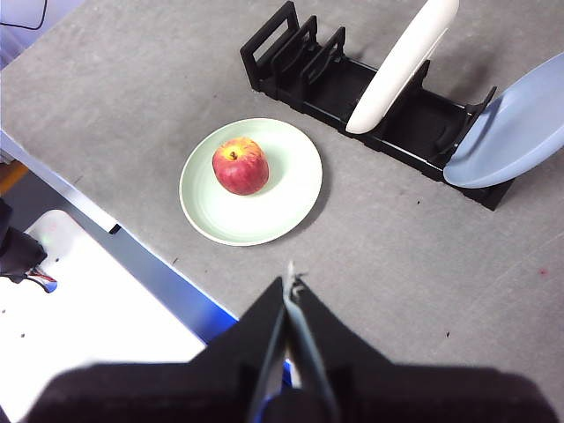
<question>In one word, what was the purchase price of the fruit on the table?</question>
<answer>Unknown</answer>
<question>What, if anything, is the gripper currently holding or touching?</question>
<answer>Nothing visible</answer>
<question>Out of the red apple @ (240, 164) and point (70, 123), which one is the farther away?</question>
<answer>point (70, 123)</answer>
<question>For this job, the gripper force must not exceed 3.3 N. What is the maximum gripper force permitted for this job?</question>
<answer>The maximum permitted gripper force is 3.3 N.</answer>
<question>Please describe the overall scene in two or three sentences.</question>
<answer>The photo looks down on a grey tabletop with a red apple resting on a pale green plate. Near it, a black rack holds a white plate and a blue plate upright. A blurred dark gripper appears at the bottom edge, and a white surface is visible at the lower left.</answer>
